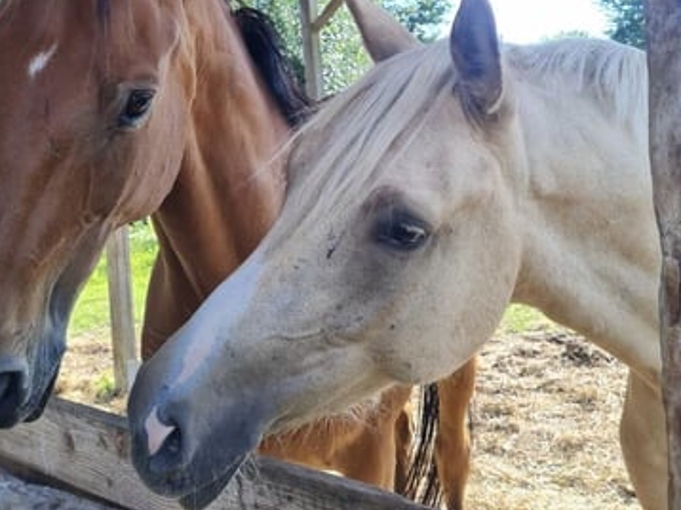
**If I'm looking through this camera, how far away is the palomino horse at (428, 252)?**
About 1.34 m

